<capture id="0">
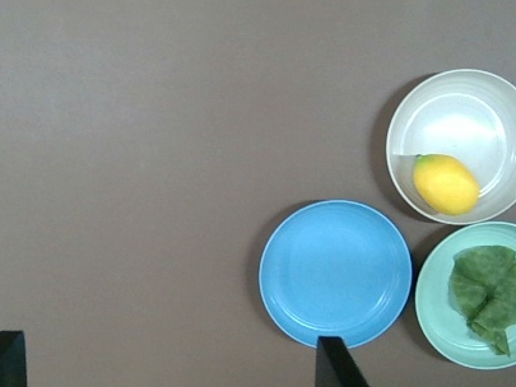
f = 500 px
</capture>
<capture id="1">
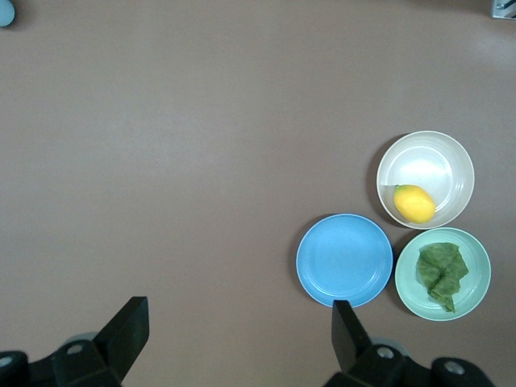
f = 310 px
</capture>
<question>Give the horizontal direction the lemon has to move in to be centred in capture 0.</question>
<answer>Left.</answer>
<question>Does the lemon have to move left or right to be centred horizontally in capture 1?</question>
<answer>Left.</answer>
